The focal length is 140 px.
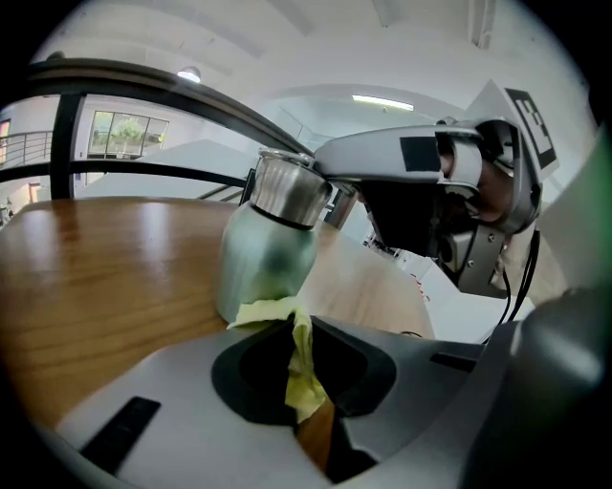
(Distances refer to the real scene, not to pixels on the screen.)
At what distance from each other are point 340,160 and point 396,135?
4.3 centimetres

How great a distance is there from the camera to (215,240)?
0.210 metres

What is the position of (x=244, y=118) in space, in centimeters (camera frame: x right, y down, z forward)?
(-17.8, -37.1, 32.6)

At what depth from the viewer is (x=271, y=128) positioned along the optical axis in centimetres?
40.7

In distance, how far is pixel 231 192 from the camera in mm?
2071

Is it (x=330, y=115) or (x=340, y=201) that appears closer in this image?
(x=340, y=201)

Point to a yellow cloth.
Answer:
(302, 368)

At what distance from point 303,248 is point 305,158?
67 millimetres

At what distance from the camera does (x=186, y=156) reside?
1.245 meters

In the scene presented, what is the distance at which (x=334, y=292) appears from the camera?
229 millimetres

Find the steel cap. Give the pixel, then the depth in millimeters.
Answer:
[292, 186], 92 millimeters

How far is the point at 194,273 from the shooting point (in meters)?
0.141

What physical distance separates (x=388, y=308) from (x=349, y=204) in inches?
52.13

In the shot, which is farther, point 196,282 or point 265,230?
point 196,282

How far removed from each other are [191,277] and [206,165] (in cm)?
203.4

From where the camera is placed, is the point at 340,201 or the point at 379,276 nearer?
the point at 379,276

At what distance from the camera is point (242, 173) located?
6.267ft

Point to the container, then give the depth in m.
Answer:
(266, 260), 0.098 m

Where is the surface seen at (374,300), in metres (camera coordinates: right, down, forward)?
(0.134, 0.108, 0.254)

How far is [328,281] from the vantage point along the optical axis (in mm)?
259
